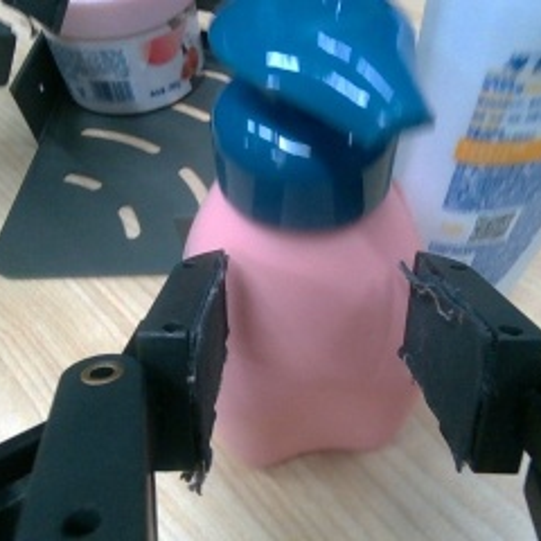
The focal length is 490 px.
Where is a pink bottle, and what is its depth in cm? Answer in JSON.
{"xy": [305, 215], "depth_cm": 8.5}
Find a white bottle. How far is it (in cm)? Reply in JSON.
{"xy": [535, 66], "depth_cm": 10.8}
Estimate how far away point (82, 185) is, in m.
0.27
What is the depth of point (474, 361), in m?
0.07
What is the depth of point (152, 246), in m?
0.24
